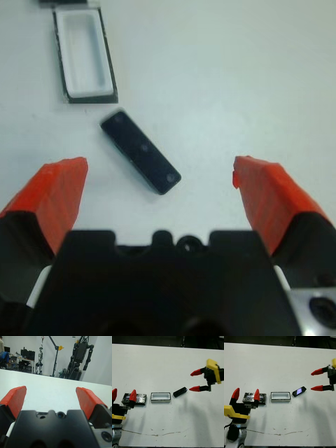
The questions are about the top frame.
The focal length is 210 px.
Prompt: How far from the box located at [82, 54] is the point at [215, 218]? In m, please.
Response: 0.205 m

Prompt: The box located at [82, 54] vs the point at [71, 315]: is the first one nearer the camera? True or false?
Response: false

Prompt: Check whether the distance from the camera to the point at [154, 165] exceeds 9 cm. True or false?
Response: true

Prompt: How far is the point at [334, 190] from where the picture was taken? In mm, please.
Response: 242 mm

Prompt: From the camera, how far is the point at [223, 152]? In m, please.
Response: 0.224 m

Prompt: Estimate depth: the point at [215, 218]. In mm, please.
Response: 209 mm

